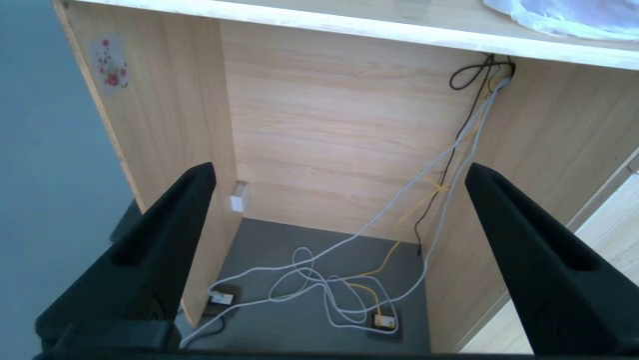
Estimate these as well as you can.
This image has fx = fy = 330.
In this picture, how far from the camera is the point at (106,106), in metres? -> 0.52 metres
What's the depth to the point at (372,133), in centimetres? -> 102 centimetres
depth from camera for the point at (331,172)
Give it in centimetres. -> 115 centimetres
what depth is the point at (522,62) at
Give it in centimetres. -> 77 centimetres
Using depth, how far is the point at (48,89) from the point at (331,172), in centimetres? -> 182 centimetres
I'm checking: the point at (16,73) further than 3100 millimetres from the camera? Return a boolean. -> false
